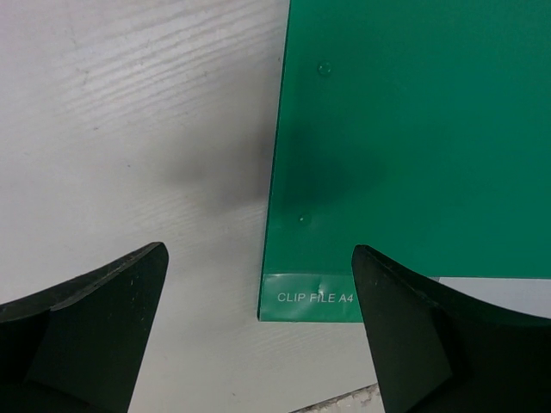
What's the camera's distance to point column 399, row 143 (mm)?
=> About 201 mm.
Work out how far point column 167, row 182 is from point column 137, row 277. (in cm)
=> About 9.4 cm.
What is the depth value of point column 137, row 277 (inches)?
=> About 4.7 in.
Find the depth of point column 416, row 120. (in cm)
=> About 19.7 cm.
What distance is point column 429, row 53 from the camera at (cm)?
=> About 18.5 cm.
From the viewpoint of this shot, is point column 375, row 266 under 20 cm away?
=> Yep.
